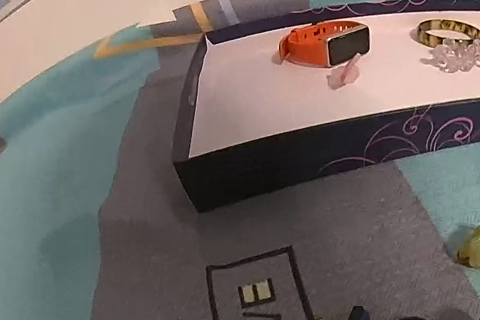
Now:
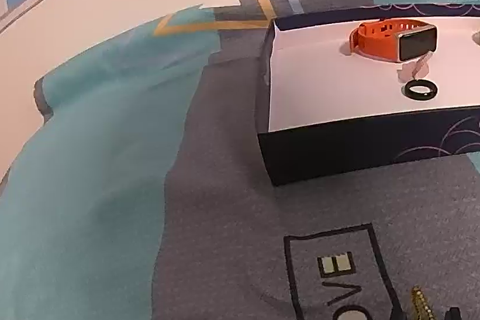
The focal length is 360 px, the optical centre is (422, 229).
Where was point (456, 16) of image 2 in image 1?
[391, 13]
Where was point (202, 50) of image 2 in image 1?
[140, 69]
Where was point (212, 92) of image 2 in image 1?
[146, 115]
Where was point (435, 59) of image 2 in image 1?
[367, 61]
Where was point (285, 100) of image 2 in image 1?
[211, 120]
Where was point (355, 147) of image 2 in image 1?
[273, 166]
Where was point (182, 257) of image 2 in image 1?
[115, 293]
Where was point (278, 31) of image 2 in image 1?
[210, 45]
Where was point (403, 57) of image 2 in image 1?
[333, 61]
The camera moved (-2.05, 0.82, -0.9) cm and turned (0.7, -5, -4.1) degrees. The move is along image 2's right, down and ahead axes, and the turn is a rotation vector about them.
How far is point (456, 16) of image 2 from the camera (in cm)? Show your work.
Same point in image 1: (391, 13)
Lens distortion: too large to triangulate
Depth by eye ≈ 30.1 cm
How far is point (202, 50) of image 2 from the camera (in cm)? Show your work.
Same point in image 1: (140, 69)
Lens distortion: too large to triangulate
Depth by eye ≈ 29.3 cm
